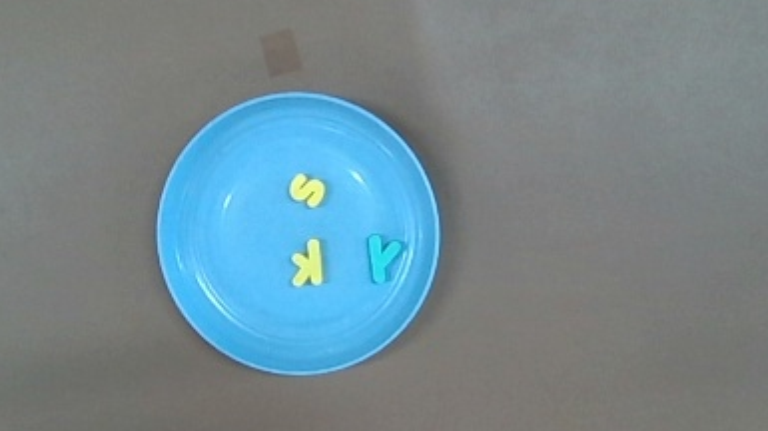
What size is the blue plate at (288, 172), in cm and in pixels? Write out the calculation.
Physical size ≈ 19.8 cm
Opposite edges: (158, 234), (439, 234)
Size in the image = 439 − 158 = 281 px
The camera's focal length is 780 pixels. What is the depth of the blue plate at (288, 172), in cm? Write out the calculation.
Distance = focal length × physical size / size in the image = 780 × 19.8 / 281 = 55.0 cm
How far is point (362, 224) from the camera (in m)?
0.557
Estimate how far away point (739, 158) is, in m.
0.548
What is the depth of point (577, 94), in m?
0.547
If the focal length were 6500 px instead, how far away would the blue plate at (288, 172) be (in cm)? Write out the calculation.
Distance = focal length × physical size / size in the image = 6500 × 19.8 / 281 = 458.0 cm
